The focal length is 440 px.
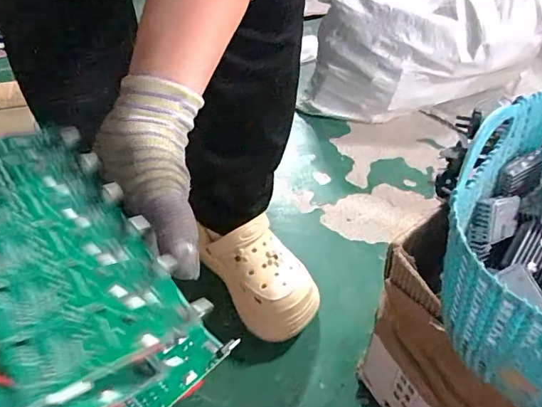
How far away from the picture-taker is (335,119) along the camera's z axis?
1.038 meters

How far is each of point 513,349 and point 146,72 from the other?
282 mm

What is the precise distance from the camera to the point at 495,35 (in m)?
0.886

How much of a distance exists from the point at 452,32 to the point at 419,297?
2.240ft

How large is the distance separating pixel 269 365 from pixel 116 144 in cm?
41.5

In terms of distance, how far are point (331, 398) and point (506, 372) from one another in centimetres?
32.8

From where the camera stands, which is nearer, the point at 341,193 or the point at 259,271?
the point at 259,271

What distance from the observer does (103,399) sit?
0.210m

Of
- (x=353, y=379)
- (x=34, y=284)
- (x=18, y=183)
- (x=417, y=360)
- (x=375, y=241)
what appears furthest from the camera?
(x=375, y=241)

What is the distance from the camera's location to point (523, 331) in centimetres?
23.6

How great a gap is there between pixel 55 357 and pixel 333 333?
0.480 m

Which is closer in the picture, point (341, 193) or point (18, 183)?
point (18, 183)

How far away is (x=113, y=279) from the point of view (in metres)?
0.239

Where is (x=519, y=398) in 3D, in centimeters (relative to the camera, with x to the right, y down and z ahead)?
(15.8, 12.1, 28.9)

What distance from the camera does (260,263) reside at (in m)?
0.631

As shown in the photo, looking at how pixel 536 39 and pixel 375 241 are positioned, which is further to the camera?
pixel 536 39

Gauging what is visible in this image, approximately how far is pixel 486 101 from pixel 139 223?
103.5 centimetres

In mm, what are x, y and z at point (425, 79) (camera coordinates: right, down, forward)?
(340, -275, 933)

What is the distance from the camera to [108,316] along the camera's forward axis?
0.223 metres

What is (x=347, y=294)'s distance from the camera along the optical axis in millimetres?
683

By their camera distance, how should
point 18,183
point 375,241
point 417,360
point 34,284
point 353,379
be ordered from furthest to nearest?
point 375,241, point 353,379, point 417,360, point 18,183, point 34,284

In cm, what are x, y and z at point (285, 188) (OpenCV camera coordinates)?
(2.9, -3.4, 84.5)

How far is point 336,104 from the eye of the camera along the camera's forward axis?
3.270ft
